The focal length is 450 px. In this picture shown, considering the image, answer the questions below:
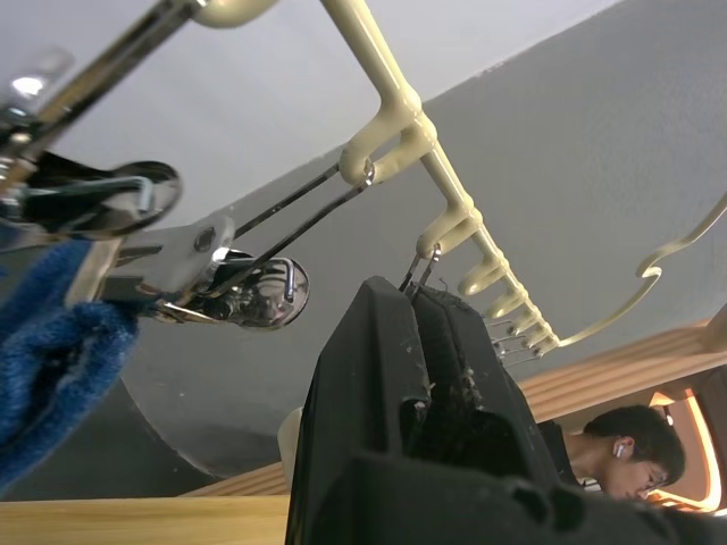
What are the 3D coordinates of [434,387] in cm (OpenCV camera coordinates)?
(1.1, 1.8, 6.9)

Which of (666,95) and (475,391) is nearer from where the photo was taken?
(475,391)

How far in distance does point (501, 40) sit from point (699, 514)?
2.617 ft

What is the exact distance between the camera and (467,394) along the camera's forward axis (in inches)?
2.55

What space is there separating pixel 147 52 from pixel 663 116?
29.06 inches

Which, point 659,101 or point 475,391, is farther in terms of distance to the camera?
point 659,101

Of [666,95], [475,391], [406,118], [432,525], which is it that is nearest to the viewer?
[432,525]

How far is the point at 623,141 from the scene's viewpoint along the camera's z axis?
0.651 metres

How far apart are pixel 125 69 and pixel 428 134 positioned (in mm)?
77

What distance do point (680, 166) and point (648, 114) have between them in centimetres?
9.1

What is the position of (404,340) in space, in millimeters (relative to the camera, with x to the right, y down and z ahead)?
(6, 10, 71)

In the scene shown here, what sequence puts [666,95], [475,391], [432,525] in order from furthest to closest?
1. [666,95]
2. [475,391]
3. [432,525]

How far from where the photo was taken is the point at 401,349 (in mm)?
69

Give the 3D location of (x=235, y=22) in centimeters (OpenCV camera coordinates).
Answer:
(-3.1, -5.9, 10.2)

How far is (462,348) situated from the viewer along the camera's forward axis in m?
0.072

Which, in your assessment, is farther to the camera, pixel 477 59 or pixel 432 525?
pixel 477 59

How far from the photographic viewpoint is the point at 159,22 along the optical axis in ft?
0.309

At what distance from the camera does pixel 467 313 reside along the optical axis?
0.081 m

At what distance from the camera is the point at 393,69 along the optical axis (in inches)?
4.01

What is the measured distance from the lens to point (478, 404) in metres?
0.063

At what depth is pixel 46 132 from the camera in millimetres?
106

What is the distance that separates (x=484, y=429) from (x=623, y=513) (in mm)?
20
